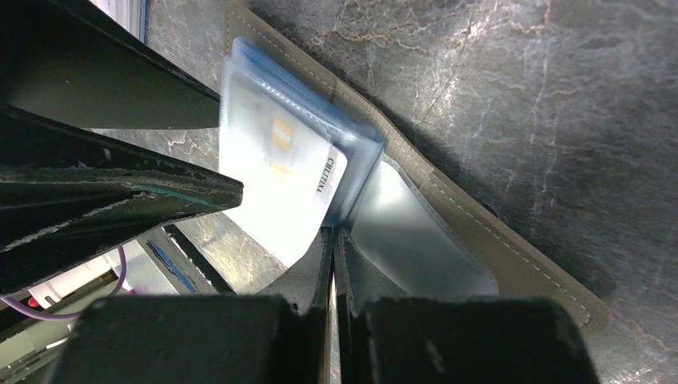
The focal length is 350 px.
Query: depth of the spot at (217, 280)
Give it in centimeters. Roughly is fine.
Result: The depth is 32 cm.
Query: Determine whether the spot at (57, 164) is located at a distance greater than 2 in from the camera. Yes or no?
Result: yes
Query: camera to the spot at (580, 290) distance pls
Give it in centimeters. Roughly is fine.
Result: Maybe 9 cm.
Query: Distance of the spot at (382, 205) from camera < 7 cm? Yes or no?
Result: no
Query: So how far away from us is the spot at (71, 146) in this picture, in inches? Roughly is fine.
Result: Looks like 3 in.
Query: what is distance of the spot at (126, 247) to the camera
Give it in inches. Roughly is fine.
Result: Looks like 23 in.
